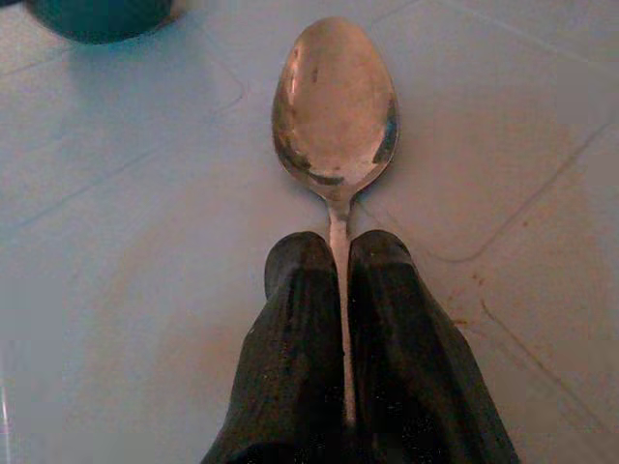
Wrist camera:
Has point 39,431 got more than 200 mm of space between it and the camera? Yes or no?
No
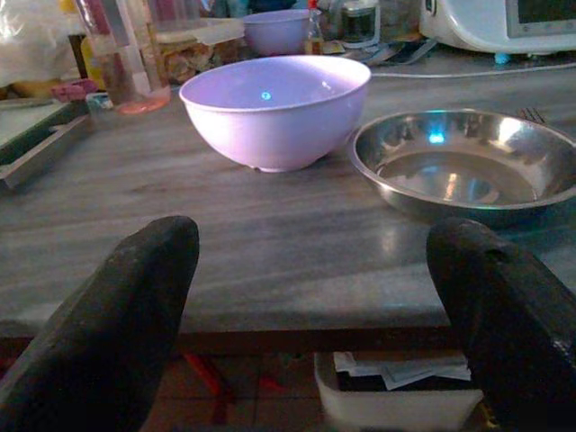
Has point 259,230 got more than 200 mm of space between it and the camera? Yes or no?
Yes
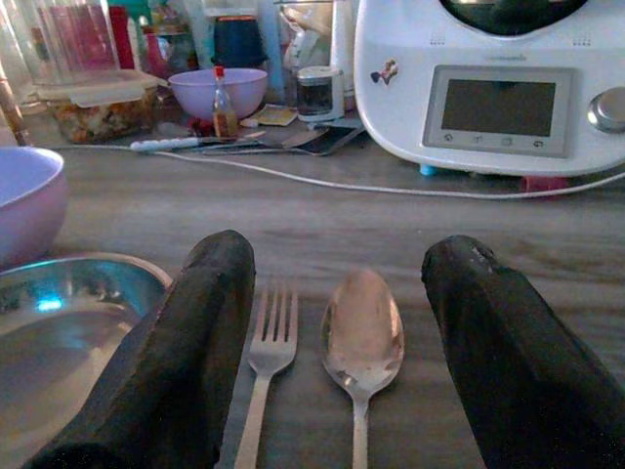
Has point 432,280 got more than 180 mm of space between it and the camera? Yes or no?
No
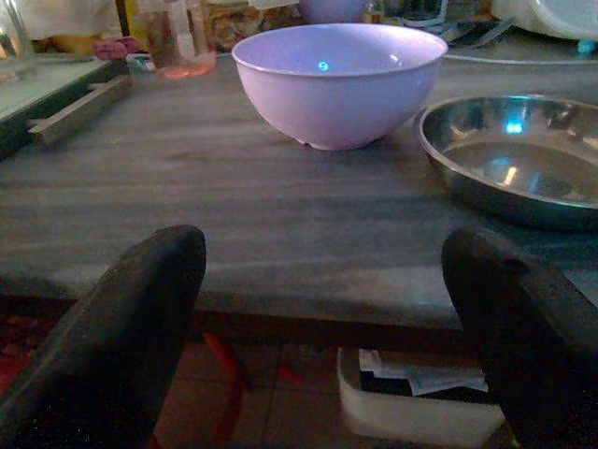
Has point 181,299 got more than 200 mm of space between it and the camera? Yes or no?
No
